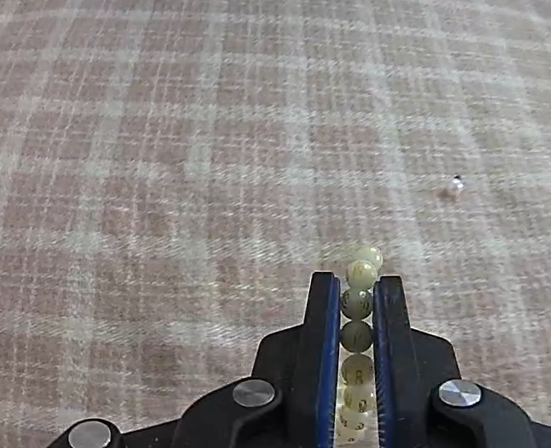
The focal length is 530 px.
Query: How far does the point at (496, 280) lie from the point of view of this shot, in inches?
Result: 9.1
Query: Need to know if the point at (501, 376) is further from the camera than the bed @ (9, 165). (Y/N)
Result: N
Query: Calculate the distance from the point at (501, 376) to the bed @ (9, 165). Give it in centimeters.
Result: 24.9
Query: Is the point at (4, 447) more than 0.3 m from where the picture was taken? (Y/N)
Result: N
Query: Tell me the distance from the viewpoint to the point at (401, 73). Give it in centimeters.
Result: 29.8
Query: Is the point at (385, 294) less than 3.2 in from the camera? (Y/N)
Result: N
